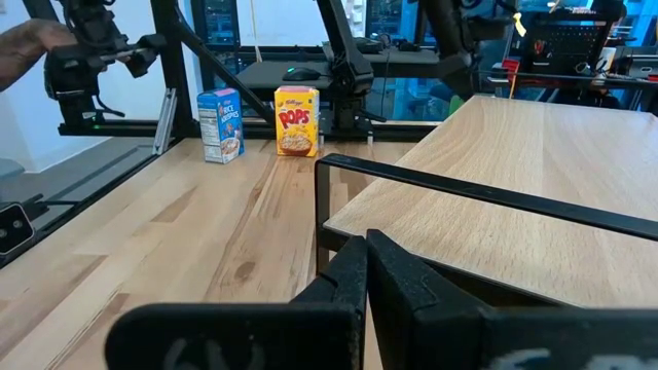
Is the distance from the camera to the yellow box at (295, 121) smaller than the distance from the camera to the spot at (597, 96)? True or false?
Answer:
True.
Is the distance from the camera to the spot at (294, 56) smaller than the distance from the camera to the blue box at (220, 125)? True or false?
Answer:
False.
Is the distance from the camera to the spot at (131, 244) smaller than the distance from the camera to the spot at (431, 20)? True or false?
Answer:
True.
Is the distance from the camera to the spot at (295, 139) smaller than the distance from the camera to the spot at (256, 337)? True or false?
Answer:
False.
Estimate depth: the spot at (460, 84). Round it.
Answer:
Depth: 54 cm.
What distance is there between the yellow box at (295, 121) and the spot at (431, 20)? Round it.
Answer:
Somewhere around 29 cm.
